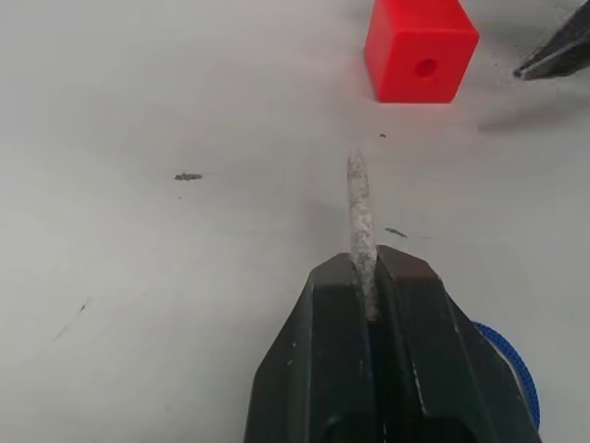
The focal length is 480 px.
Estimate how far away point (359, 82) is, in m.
0.18
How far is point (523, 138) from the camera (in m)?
0.17
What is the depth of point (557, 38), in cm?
14.8
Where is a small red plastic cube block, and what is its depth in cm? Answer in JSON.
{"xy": [423, 38], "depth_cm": 16.1}
